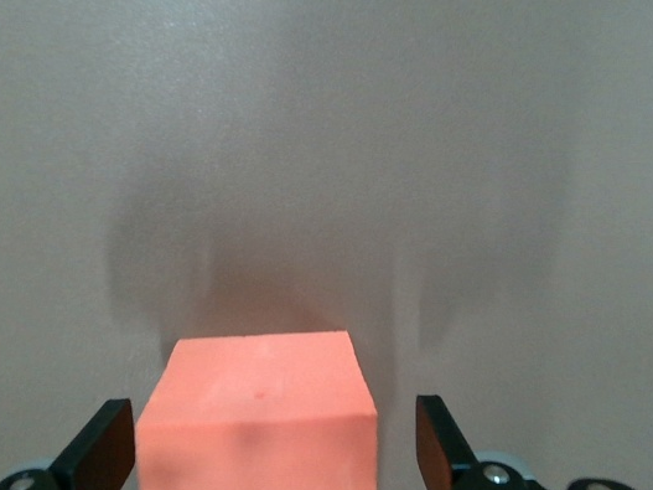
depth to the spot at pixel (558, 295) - 0.182 m
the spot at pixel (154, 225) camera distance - 0.164 m
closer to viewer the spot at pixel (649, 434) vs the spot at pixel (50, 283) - the spot at pixel (50, 283)
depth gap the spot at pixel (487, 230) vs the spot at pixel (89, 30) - 0.024 m
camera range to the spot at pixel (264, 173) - 0.164 m
